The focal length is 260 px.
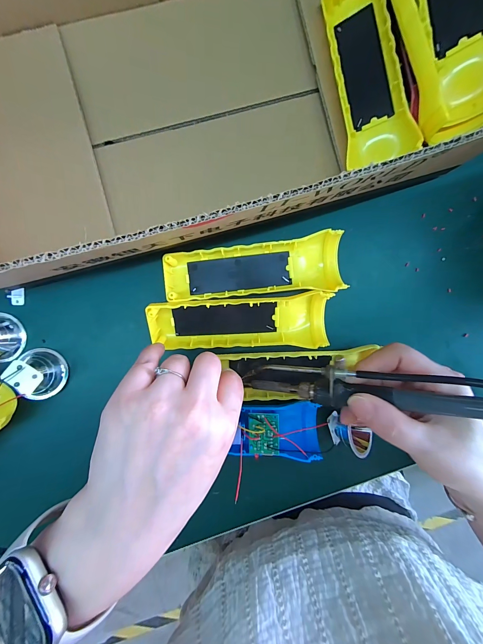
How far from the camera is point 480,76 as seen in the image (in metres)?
0.179

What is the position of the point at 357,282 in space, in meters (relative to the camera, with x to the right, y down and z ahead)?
(0.110, -0.037, 0.250)

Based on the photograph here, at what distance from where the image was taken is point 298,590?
0.197 meters

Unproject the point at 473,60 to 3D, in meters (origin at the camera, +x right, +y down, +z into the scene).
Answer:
(0.157, -0.177, 0.179)

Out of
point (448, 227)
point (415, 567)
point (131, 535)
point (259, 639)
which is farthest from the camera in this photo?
point (448, 227)

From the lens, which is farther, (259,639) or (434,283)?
(434,283)

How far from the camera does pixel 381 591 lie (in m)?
0.185

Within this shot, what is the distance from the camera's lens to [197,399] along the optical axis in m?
0.155

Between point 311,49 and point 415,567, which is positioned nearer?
point 415,567

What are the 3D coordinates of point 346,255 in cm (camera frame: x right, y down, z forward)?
(10.0, -6.3, 25.1)

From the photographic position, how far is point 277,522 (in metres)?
0.283

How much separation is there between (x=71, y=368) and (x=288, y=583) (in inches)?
9.88

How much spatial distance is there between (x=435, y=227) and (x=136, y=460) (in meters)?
0.310

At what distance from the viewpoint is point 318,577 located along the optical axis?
0.665ft

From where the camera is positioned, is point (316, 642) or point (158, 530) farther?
point (316, 642)

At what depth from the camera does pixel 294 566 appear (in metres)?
0.209

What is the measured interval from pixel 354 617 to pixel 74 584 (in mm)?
184

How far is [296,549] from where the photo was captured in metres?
0.221

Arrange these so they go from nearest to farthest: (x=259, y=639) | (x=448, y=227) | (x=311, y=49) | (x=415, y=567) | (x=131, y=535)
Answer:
(x=131, y=535), (x=259, y=639), (x=415, y=567), (x=311, y=49), (x=448, y=227)

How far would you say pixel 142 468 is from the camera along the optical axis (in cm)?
13.9

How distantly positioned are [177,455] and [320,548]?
0.561ft

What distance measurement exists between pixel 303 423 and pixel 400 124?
260mm

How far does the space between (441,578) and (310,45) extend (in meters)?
0.431
